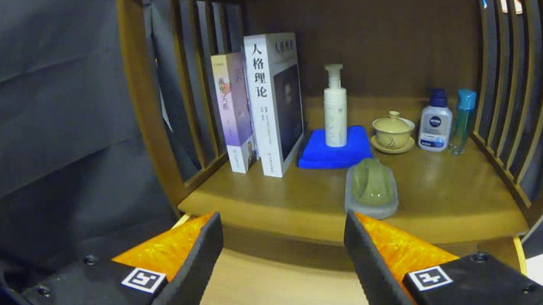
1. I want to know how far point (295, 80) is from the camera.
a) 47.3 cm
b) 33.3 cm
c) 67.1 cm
a)
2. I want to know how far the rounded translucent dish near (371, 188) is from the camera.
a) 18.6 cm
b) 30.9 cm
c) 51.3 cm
b)
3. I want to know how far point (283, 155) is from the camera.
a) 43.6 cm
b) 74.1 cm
a)
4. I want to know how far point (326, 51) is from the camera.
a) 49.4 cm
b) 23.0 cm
a)
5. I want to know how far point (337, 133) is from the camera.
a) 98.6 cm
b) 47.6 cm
b)
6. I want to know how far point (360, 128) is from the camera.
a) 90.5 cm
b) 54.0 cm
b)
